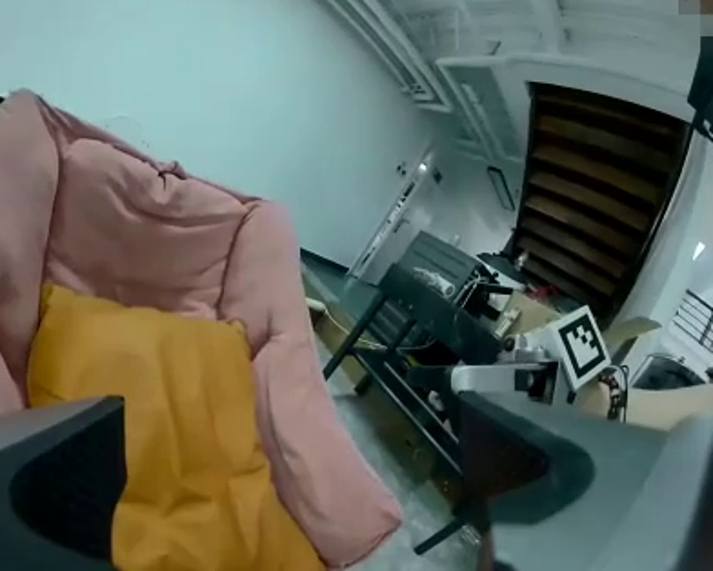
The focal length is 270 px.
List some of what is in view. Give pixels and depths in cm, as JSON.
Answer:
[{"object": "pillow", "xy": [173, 480], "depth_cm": 23.6}]

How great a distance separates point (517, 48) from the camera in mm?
1615

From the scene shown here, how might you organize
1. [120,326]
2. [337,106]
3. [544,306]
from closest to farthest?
1. [120,326]
2. [544,306]
3. [337,106]

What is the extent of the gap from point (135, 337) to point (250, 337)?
247mm

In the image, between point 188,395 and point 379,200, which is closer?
point 188,395

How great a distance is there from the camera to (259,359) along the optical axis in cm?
52.2

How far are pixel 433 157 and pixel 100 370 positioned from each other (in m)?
3.847

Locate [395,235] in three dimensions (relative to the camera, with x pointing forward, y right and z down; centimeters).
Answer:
(362.0, 52.2, -65.1)

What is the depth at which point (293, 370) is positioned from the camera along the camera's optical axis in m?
0.515

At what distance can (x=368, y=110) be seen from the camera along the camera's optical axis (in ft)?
8.147

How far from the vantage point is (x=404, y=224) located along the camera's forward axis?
3.654 metres

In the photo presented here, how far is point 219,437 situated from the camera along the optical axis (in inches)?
12.84

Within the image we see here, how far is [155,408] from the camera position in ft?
0.877

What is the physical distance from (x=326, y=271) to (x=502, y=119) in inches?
97.96

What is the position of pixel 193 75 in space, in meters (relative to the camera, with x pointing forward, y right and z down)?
(1.415, -1.100, -1.521)

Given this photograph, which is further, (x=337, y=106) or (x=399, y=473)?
(x=337, y=106)

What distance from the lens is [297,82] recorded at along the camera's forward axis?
1.924 meters

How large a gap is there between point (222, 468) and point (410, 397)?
46.12 inches
